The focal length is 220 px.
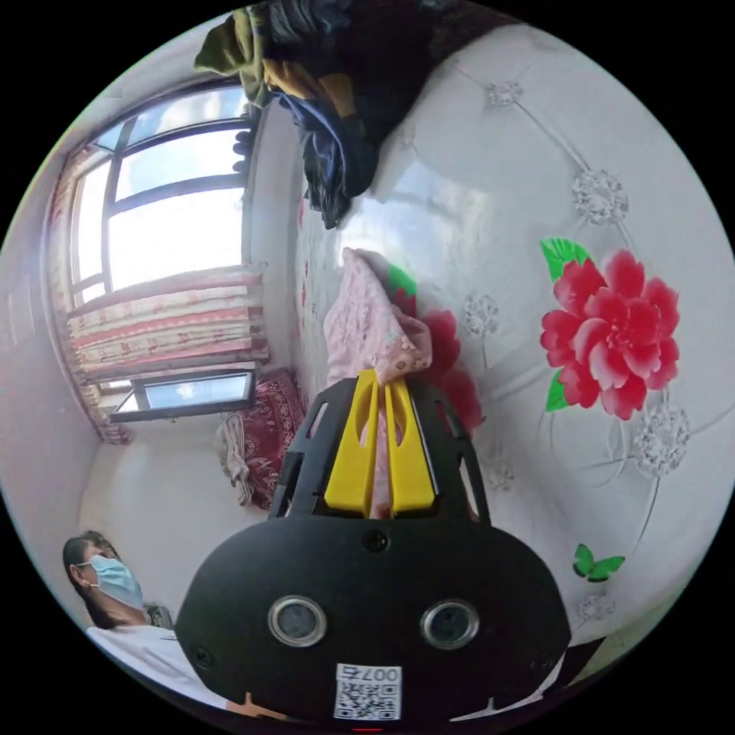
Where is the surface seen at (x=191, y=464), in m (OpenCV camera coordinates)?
(-1.547, 0.803, 1.449)

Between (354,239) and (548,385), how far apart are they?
40.7 centimetres

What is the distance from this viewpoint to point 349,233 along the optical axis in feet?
1.317

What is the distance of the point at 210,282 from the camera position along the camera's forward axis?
50.17 inches

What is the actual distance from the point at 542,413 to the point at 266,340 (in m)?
1.876

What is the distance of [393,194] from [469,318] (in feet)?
0.710

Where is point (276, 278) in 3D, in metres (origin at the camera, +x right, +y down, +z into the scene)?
(-0.685, -0.726, 1.471)

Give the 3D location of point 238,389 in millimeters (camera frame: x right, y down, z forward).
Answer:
(-1132, 138, 1725)

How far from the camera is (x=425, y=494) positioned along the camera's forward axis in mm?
59

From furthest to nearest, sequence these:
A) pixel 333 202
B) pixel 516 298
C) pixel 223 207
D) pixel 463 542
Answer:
pixel 223 207
pixel 333 202
pixel 516 298
pixel 463 542

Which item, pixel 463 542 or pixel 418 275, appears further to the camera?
pixel 418 275

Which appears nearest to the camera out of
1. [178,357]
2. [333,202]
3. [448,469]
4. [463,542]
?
[463,542]

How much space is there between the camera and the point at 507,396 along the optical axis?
135mm

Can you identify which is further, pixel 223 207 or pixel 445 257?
pixel 223 207

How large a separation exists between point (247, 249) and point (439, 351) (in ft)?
5.576

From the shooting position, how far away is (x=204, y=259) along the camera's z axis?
1254 millimetres

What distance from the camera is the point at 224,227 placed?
1.183 m

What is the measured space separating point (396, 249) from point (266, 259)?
1.526 meters

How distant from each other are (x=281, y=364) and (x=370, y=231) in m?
1.740

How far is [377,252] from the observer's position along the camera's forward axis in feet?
0.957

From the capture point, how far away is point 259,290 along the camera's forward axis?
1.464m

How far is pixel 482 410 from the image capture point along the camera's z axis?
0.157 metres

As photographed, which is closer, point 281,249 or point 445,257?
point 445,257
